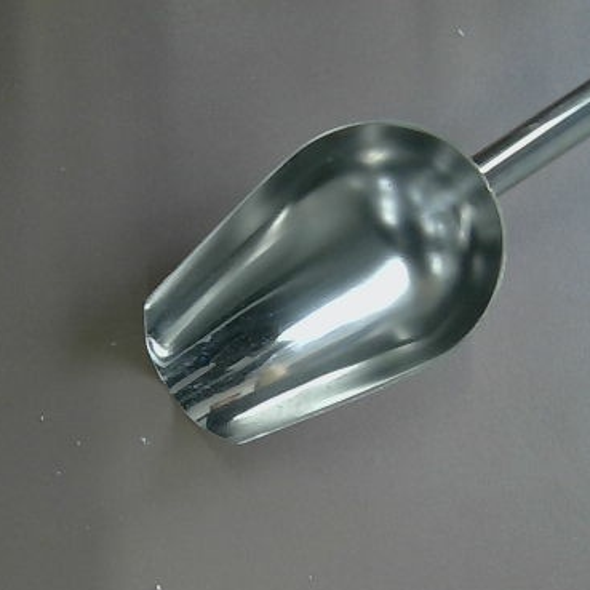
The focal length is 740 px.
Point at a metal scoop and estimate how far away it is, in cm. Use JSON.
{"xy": [333, 328], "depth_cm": 29.9}
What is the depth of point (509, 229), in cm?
32.3
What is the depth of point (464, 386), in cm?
32.1
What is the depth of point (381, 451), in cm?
31.9
